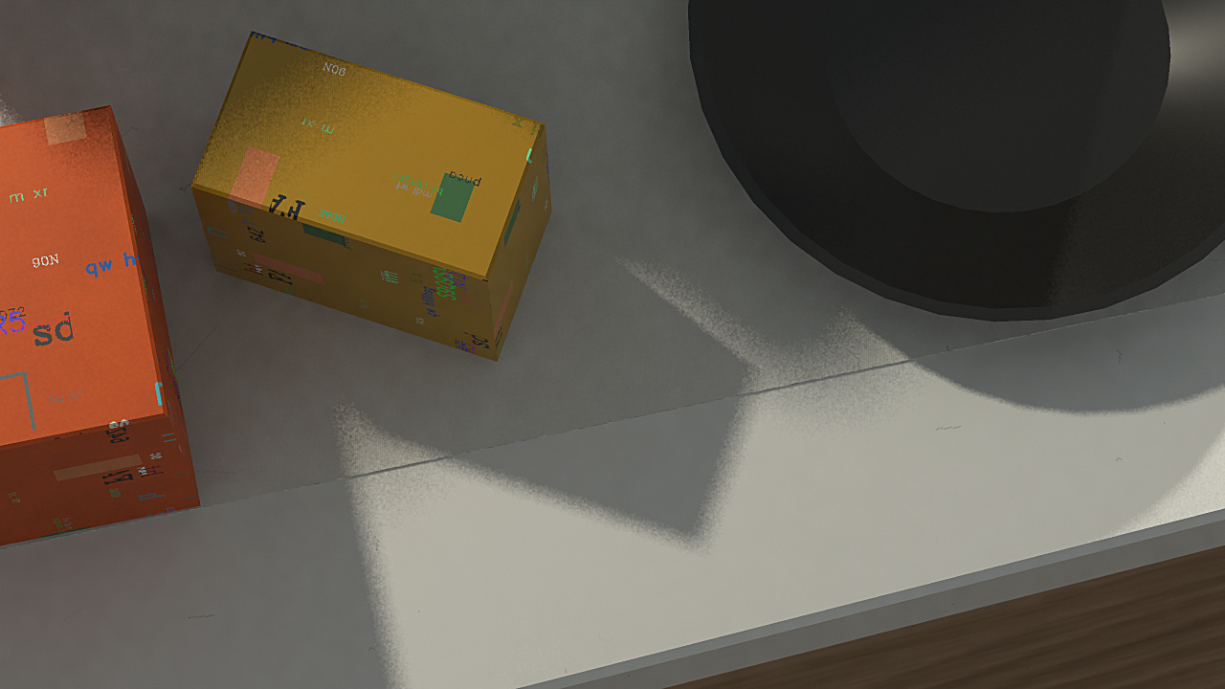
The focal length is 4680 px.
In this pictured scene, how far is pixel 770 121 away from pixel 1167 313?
98 millimetres

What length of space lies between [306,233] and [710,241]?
102 millimetres

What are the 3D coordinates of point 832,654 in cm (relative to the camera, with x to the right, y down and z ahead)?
(8.5, 11.9, 180.4)

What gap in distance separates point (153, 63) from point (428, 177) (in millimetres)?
101

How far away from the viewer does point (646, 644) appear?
3.356 feet

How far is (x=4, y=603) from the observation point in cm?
102.7

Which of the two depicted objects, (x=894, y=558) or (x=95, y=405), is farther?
(x=894, y=558)

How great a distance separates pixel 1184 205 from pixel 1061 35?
2.05 inches

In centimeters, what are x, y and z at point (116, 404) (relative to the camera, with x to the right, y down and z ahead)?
(-10.2, 1.2, 96.5)

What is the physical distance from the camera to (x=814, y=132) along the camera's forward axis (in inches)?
41.25

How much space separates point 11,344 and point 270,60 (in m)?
0.09

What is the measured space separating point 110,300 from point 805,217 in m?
0.16

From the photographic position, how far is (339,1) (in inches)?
42.03

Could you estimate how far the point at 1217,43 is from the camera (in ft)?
3.45

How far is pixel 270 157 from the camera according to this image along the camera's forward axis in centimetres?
99.3

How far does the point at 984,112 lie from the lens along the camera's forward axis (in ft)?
3.46

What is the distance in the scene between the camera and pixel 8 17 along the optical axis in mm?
1067

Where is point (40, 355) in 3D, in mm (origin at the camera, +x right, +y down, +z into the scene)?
(-118, 2, 968)

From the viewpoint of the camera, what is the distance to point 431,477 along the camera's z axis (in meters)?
1.03

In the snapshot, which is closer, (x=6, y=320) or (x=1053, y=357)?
(x=6, y=320)
